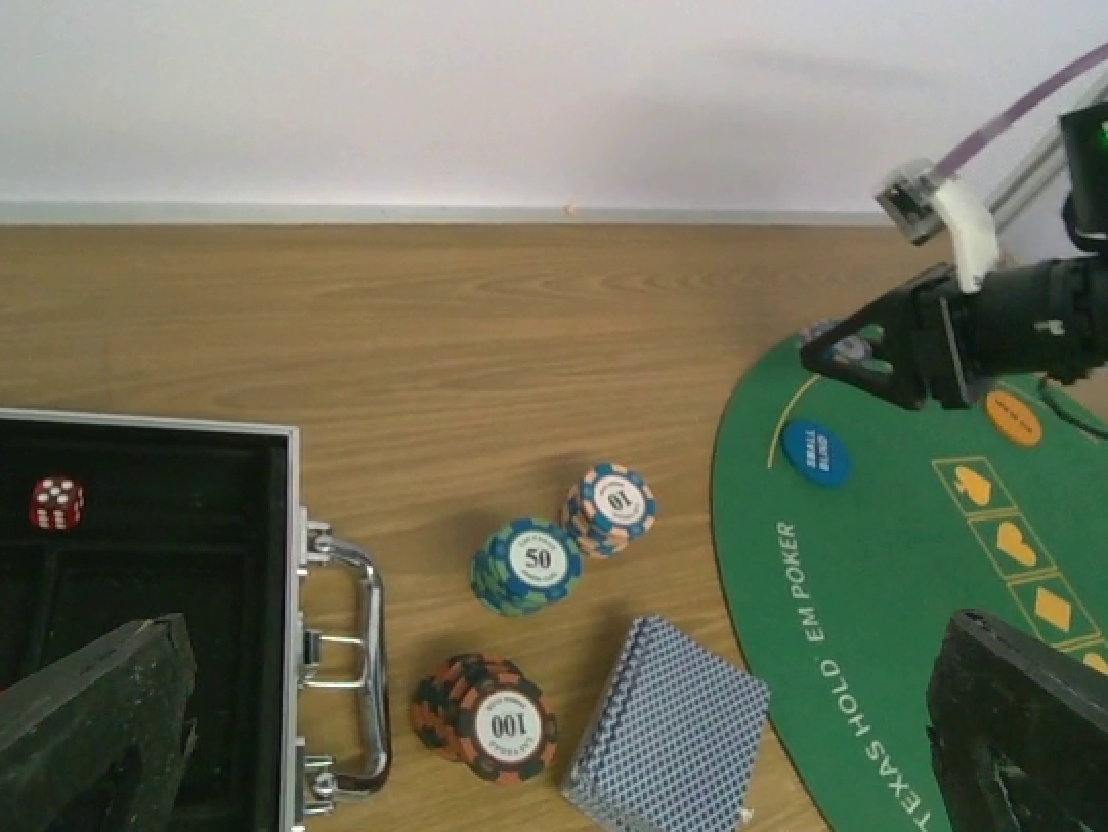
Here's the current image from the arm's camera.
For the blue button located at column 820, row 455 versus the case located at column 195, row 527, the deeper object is the blue button.
